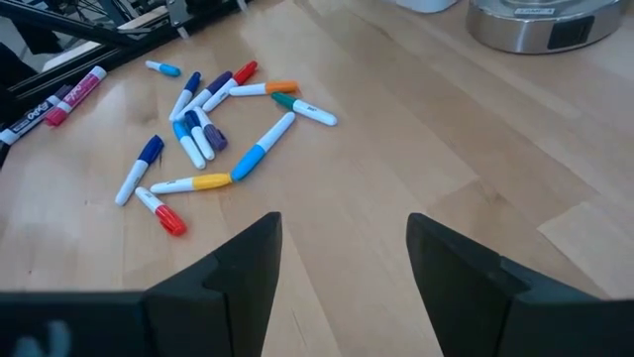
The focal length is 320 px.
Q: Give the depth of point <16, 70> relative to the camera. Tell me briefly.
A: Roughly 0.530 m from the viewpoint.
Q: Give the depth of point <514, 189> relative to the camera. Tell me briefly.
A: Roughly 0.218 m from the viewpoint.
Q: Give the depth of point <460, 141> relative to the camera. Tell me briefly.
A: Roughly 0.253 m from the viewpoint.
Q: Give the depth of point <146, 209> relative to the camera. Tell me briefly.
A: Roughly 0.305 m from the viewpoint.
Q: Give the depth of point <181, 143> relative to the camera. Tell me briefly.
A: Roughly 0.336 m from the viewpoint.
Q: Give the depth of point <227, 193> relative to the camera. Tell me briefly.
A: Roughly 0.288 m from the viewpoint.
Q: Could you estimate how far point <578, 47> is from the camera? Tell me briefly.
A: Maybe 0.273 m.
